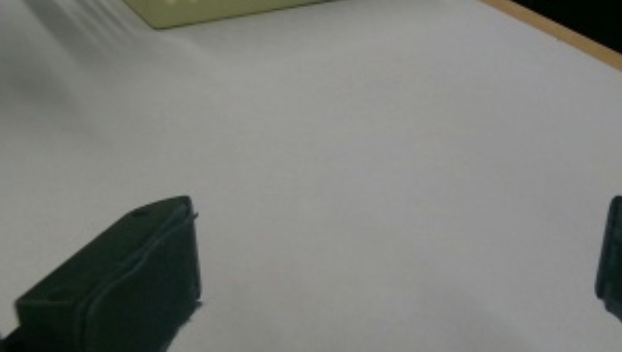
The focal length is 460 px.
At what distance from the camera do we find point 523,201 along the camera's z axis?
0.23m

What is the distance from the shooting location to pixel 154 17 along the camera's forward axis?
307mm

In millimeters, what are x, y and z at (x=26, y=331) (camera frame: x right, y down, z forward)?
(-37, 20, 63)

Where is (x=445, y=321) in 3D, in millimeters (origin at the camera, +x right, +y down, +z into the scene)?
(52, 56, 170)

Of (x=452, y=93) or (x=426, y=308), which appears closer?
(x=426, y=308)

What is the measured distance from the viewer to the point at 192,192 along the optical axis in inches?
8.19

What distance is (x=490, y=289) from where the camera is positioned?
0.18m

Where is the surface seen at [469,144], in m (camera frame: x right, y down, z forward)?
(0.091, -0.018, 0.257)

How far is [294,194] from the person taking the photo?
21.3 centimetres

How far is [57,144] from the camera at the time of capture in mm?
222

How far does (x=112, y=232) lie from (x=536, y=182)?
0.22m

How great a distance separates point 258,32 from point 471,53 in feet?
0.53

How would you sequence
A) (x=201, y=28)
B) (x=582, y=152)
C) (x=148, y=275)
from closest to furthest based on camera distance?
(x=148, y=275) < (x=582, y=152) < (x=201, y=28)

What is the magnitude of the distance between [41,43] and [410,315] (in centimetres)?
26.0

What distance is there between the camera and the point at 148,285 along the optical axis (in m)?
0.07

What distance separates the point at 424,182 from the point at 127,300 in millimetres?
180

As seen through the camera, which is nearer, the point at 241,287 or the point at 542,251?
the point at 241,287

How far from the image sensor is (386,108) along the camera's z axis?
0.900 feet

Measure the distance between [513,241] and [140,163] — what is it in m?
0.18

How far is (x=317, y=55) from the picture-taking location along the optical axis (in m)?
0.31

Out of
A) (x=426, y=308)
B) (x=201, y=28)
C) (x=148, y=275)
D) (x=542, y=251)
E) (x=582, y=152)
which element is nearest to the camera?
(x=148, y=275)

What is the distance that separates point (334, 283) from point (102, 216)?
97 mm

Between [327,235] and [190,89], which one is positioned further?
[190,89]
